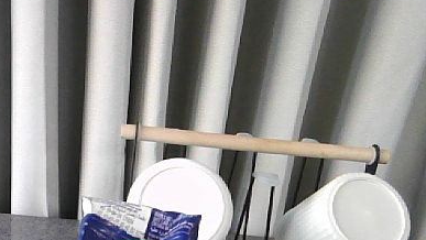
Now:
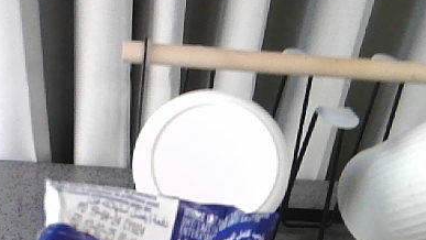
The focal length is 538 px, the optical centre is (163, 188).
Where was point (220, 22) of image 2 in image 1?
[194, 113]
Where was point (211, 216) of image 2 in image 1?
[169, 217]
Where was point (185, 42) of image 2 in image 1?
[167, 126]
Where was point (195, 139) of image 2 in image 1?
[169, 191]
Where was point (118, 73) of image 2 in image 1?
[115, 148]
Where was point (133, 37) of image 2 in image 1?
[128, 122]
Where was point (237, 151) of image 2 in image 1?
[197, 199]
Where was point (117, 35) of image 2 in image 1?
[116, 121]
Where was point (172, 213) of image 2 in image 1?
[148, 214]
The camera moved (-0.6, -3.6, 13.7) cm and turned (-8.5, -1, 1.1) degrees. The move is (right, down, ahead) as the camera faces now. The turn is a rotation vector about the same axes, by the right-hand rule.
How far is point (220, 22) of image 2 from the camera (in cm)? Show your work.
In image 1: (194, 113)
Lens distortion: small
Without the rotation = (194, 113) rotated by (8.5, 1, -1.1) degrees = (202, 28)
Shift in x = 202 - 220 = -18 px
Pixels from centre = 202 - 163 = 39 px
Depth = (focal length * move right - pixels from centre * move ahead) / shift = (538 * (-0.6) - 39 * 13.7) / (-18) = (-322.8 - 534.3) / (-18) = -857.1 / (-18) = 47.6 cm
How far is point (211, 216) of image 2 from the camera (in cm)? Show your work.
In image 1: (169, 217)
Lens distortion: small
Without the rotation = (169, 217) rotated by (8.5, 1, -1.1) degrees = (178, 137)
Shift in y = 137 - 216 = -79 px
Pixels from centre = 137 - 188 = -51 px
Depth = (focal length * move down - pixels from centre * move ahead) / shift = (538 * (-3.6) - (-51) * 13.7) / (-79) = (-1936.8 - (-698.7)) / (-79) = -1238.1 / (-79) = 15.7 cm
